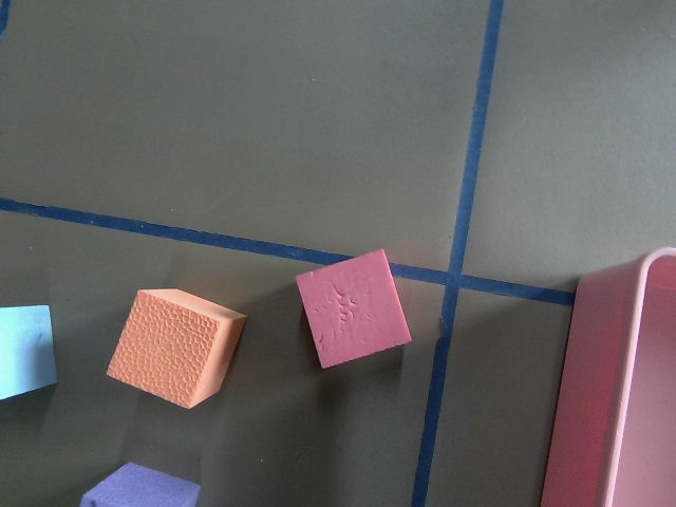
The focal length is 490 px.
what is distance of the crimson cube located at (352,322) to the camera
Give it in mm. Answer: 310 millimetres.
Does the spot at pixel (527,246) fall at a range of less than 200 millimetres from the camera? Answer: No.
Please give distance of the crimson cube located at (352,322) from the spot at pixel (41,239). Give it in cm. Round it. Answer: Somewhere around 27 centimetres.
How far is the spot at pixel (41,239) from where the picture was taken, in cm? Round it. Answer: 39 centimetres from the camera.
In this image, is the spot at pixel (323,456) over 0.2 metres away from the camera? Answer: Yes.
